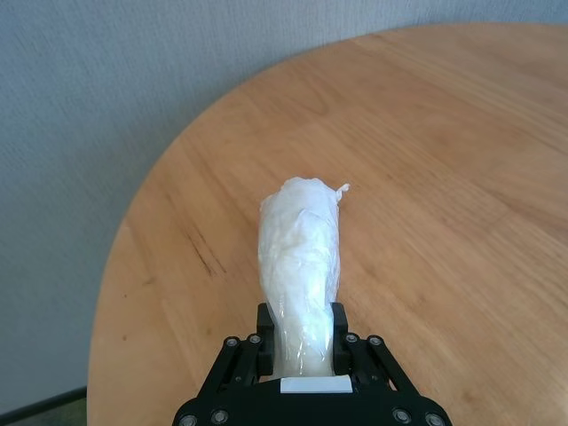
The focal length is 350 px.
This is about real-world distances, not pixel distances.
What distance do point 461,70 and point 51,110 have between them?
16.96 inches

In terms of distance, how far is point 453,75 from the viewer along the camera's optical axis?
13.48 inches

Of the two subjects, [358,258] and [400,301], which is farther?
[358,258]

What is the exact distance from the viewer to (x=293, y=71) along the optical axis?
0.377m

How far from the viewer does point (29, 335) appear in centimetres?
65.6

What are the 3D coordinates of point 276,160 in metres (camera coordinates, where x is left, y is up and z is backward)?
(0.003, 0.047, -0.288)

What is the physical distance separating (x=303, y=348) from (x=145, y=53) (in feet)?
1.123

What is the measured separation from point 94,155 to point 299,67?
0.267 metres

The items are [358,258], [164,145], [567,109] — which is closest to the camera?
[358,258]

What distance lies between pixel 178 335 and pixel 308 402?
0.395ft

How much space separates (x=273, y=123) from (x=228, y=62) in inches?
4.89

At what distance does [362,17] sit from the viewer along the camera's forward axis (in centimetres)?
39.9

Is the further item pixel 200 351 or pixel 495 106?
pixel 495 106

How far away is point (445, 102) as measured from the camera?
0.316 m

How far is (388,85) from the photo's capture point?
1.123ft

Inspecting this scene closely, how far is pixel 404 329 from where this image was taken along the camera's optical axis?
19.0 cm

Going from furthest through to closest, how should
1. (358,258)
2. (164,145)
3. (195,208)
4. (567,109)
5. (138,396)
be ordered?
(164,145), (567,109), (195,208), (358,258), (138,396)

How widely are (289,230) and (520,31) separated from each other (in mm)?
396

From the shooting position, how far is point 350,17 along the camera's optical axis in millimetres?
395

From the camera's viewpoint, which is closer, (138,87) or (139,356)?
(139,356)

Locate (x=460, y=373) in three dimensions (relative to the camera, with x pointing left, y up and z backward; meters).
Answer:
(-0.091, -0.079, -0.174)

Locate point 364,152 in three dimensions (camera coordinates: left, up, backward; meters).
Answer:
(-0.069, 0.053, -0.285)

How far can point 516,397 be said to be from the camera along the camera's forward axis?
0.165 meters
